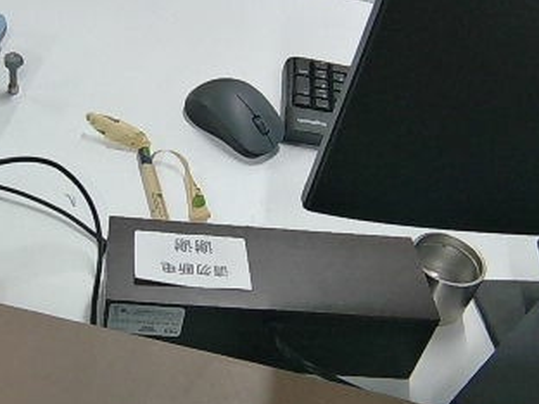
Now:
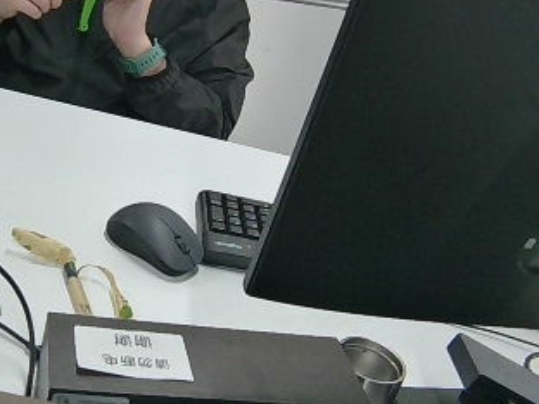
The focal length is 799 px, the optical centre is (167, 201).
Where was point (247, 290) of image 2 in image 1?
[306, 204]
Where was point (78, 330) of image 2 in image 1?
[138, 236]
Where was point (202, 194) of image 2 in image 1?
[290, 62]
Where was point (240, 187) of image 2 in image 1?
[333, 50]
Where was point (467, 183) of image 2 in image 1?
out of view
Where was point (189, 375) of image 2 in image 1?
[247, 283]
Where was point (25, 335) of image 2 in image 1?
[94, 229]
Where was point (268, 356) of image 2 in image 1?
[334, 261]
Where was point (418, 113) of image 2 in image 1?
[494, 25]
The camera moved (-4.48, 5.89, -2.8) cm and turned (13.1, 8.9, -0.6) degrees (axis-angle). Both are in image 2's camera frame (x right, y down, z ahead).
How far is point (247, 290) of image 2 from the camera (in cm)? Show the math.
In image 1: (306, 204)
Lens distortion: small
Without the rotation = (306, 204) rotated by (-13.1, -8.9, 0.6) degrees = (181, 390)
Disparity in y = 390 - 290 = 100 px
Pixels from centre = 390 - 201 = 189 px
Depth = (focal length * move down - pixels from centre * move ahead) / disparity = (799 * 5.89 - 189 * (-2.8)) / 100 = (4706.11 - (-529.2)) / 100 = 5235.31 / 100 = 52.4 cm
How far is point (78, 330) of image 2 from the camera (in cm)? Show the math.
In image 1: (138, 236)
Lens distortion: small
Without the rotation = (138, 236) rotated by (-13.1, -8.9, 0.6) degrees = (7, 426)
Disparity in y = 426 - 330 = 96 px
Pixels from centre = 426 - 201 = 225 px
Depth = (focal length * move down - pixels from centre * move ahead) / disparity = (799 * 5.89 - 225 * (-2.8)) / 96 = (4706.11 - (-630)) / 96 = 5336.11 / 96 = 55.6 cm
